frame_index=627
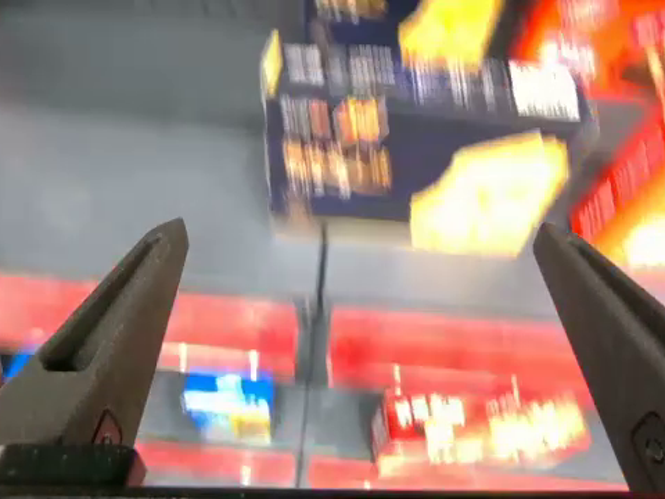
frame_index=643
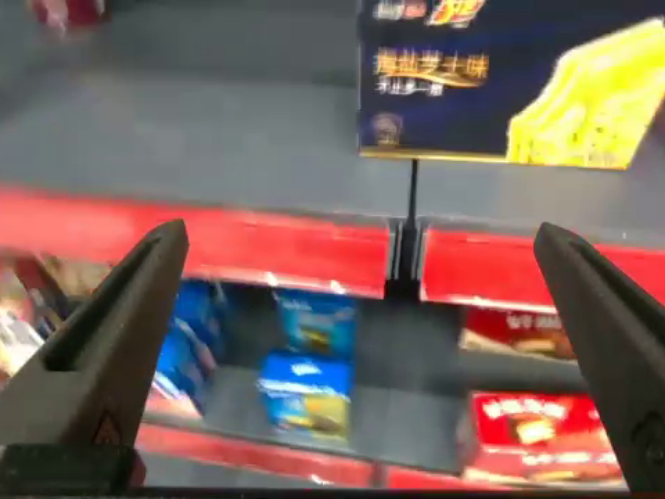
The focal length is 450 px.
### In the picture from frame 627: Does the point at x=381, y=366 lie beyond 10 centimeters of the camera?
yes

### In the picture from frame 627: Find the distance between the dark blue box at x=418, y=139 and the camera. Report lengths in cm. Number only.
22.8

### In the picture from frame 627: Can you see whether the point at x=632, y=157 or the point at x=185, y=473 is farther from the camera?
point at x=185, y=473

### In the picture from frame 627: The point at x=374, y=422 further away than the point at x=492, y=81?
yes

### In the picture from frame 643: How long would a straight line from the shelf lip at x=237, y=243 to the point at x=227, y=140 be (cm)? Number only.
8.1

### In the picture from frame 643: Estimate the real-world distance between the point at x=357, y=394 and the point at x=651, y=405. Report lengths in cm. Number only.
53.9

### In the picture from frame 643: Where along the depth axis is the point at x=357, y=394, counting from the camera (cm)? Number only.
59.2

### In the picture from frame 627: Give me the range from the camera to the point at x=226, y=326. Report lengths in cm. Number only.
25.8

